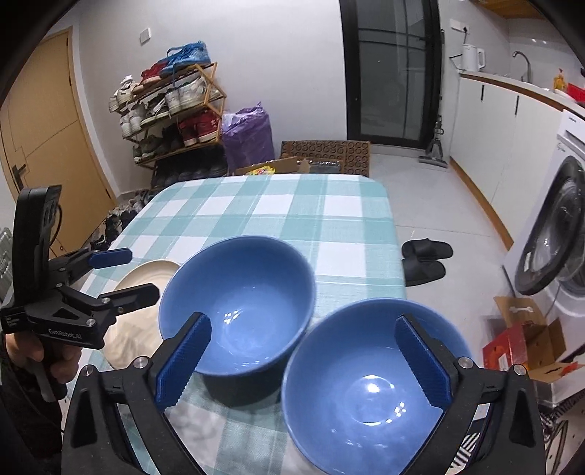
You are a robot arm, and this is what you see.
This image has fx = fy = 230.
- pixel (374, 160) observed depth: 64.6 inches.
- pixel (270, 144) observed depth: 42.8 inches.
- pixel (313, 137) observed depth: 44.9 inches.
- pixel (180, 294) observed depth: 9.3 inches.
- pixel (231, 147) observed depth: 36.2 inches.
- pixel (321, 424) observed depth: 6.5 inches.
